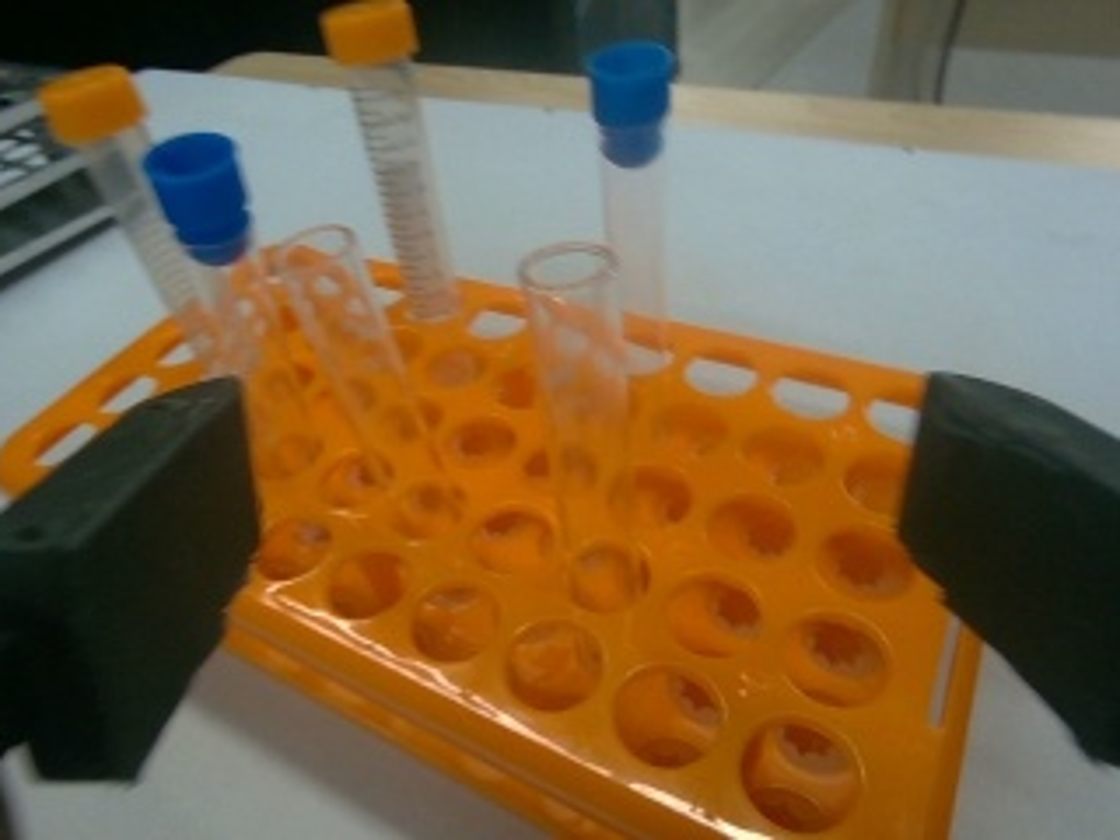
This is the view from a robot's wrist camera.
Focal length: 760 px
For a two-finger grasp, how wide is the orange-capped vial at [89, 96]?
Roughly 0.6 inches.
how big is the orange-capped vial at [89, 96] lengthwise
Roughly 0.8 inches.
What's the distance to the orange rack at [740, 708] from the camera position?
Roughly 5.2 inches.
